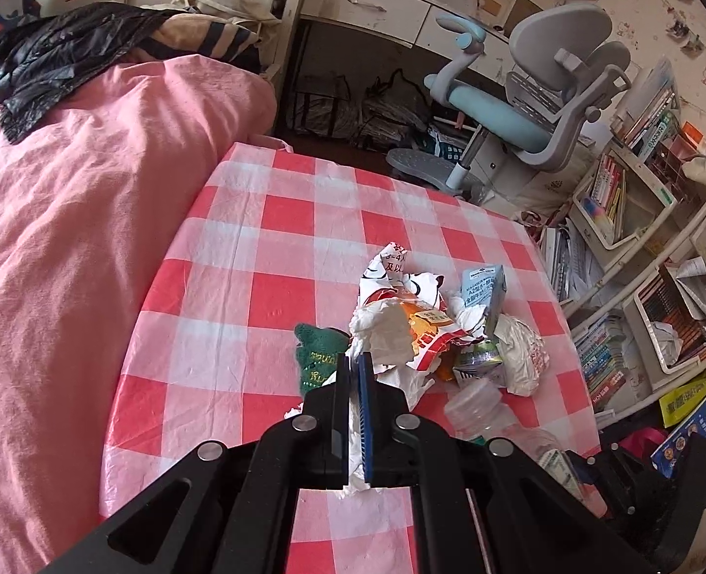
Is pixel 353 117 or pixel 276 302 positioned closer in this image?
pixel 276 302

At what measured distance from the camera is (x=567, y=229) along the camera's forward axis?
827mm

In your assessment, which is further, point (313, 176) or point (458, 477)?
point (313, 176)

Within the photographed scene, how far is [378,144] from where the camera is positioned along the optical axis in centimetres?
131.0

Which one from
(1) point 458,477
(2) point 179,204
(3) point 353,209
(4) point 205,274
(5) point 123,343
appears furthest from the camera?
(3) point 353,209

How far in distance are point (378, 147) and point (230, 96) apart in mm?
1048

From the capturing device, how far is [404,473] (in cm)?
6.6

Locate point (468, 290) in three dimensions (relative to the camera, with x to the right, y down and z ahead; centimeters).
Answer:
(11.5, 0.4, 28.7)

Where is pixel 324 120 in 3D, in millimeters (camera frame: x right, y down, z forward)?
(-126, -739, 1195)

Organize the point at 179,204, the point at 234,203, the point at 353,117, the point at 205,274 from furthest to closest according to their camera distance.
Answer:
the point at 353,117 → the point at 234,203 → the point at 179,204 → the point at 205,274

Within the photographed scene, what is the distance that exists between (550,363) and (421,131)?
4.414 feet

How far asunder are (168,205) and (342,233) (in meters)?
0.186

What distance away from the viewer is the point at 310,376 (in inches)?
7.75

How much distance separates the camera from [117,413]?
0.481 feet

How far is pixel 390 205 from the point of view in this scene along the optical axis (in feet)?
1.239

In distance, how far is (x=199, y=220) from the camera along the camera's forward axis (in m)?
0.265

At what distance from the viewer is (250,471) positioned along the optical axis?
5.8cm

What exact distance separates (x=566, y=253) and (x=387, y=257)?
2.904ft

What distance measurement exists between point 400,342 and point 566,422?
0.279 m

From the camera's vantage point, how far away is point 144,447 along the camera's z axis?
0.468 feet

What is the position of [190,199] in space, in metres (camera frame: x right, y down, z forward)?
(-0.174, -0.094, 0.281)

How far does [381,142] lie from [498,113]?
0.794 meters

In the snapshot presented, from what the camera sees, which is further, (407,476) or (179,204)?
(179,204)
